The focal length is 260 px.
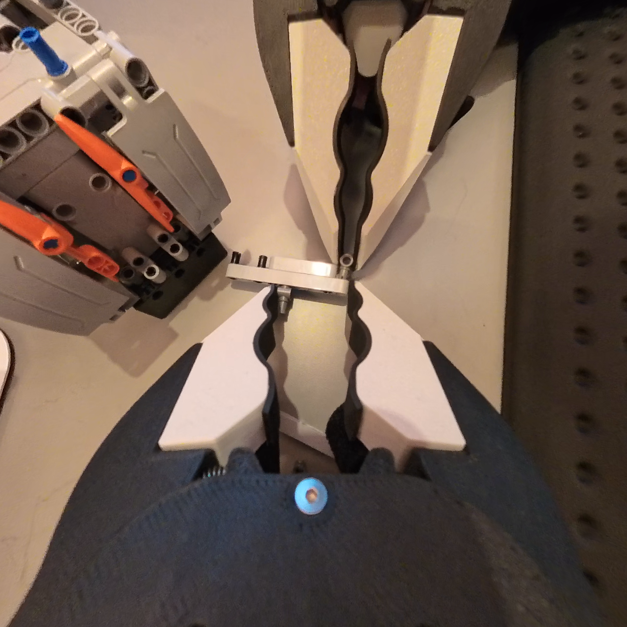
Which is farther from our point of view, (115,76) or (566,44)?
(566,44)

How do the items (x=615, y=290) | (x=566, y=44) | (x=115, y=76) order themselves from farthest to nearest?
(x=566, y=44)
(x=615, y=290)
(x=115, y=76)

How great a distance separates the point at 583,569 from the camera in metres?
0.112

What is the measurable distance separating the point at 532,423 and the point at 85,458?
0.763ft

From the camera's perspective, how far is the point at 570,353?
0.134 meters

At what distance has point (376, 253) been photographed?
0.548 feet

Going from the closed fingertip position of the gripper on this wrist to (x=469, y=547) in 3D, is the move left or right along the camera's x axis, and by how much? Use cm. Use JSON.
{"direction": "right", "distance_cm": 2.5}

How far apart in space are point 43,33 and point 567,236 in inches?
9.40

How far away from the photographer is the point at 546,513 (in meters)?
0.050

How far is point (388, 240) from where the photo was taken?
169 millimetres

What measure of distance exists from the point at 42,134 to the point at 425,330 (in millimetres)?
178

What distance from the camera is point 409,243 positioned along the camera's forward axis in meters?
0.169

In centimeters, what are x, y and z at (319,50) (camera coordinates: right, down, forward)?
(0.2, -10.4, 10.4)

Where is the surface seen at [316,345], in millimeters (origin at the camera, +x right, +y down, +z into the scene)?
(2, 19, 154)

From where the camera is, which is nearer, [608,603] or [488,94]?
[608,603]

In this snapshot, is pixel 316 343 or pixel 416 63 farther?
pixel 316 343

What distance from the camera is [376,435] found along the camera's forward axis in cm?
6.8

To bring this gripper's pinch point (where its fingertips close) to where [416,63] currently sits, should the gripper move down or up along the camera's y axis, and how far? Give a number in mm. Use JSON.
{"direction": "up", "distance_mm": 80}

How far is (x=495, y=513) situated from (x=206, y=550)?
0.053 meters

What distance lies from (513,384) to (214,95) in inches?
10.89

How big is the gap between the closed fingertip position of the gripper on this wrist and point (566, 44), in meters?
0.242

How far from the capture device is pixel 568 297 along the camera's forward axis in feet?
0.461

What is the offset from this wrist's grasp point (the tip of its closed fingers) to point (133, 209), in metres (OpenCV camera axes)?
(-0.079, -0.030, -0.036)

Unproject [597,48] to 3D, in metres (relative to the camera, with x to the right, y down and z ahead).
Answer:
(0.191, -0.178, 0.177)

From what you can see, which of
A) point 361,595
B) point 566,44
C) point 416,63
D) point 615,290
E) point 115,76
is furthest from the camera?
point 566,44

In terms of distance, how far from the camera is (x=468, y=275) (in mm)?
163

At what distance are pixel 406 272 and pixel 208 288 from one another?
12.3 centimetres
